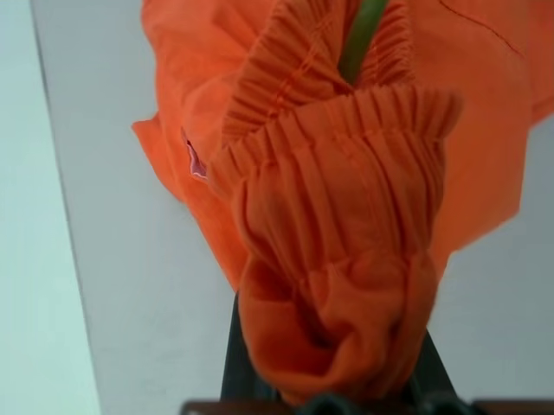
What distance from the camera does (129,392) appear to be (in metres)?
0.261

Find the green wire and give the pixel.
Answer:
(363, 26)

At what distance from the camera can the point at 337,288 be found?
0.215 feet

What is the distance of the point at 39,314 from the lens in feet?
0.946

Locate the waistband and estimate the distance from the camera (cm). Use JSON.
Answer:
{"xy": [346, 173], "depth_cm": 6.6}

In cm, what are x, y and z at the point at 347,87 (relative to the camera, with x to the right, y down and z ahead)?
(1.5, -2.6, 7.4)

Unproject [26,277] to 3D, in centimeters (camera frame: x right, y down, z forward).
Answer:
(-22.2, 6.5, 29.4)

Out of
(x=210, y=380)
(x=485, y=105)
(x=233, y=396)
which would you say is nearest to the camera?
(x=233, y=396)

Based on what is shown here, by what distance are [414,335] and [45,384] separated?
0.338m

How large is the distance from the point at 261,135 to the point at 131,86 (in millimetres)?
245

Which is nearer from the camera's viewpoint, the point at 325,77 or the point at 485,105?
the point at 325,77

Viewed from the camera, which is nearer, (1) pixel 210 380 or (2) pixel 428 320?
(2) pixel 428 320

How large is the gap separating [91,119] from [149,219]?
10.1 cm

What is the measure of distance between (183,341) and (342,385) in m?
0.218

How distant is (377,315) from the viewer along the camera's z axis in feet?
0.205

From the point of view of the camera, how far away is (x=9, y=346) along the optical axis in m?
0.296

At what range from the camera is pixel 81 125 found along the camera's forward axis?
0.283 meters

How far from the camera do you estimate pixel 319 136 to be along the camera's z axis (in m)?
0.067

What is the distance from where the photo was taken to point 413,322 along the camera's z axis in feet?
0.215
